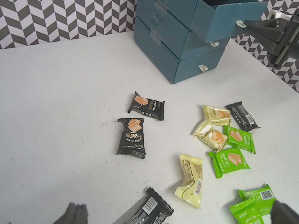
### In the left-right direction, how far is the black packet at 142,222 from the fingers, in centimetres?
3.6 cm left.

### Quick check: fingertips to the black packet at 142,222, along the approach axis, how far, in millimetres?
Approx. 117 mm.

